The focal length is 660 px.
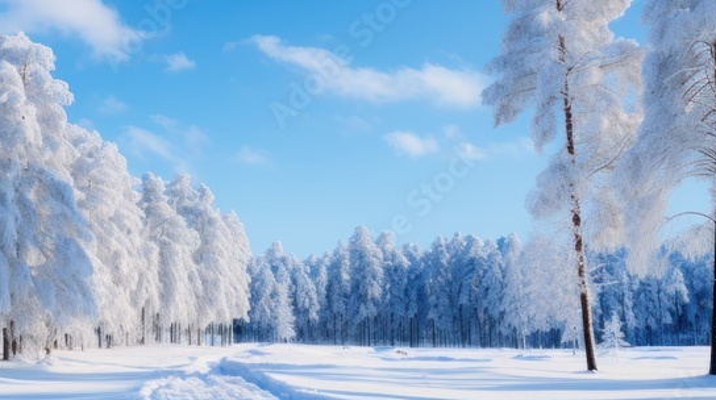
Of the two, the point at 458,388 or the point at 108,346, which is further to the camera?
the point at 108,346

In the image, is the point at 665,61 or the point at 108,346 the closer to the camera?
the point at 665,61

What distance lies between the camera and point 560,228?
21.6 meters

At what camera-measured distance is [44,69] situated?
2691 cm

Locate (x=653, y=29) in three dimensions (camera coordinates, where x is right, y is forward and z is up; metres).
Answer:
(7.49, 18.40, 4.43)

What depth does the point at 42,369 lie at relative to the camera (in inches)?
963

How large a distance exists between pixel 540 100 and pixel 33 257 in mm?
19488

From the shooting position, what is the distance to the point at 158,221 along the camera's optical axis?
168ft

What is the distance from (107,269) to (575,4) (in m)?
25.7

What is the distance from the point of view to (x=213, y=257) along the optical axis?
2317 inches

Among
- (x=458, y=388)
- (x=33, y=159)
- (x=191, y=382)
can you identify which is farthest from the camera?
(x=33, y=159)

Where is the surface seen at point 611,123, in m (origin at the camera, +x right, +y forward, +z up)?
(7.52, 21.43, 2.36)

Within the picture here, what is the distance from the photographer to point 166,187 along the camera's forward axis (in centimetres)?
5832

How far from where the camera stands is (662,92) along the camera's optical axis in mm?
18123

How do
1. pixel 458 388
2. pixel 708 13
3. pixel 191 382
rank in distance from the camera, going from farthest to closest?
pixel 191 382, pixel 458 388, pixel 708 13

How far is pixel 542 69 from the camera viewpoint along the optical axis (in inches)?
826

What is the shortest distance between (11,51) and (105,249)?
12.4 metres

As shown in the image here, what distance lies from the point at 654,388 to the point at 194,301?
44082mm

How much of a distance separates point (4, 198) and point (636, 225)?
838 inches

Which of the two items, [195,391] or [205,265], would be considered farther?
[205,265]

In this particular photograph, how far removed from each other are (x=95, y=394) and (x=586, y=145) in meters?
16.0

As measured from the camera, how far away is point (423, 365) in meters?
26.6

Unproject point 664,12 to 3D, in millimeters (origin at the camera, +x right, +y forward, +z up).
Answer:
(7732, 18365, 4859)
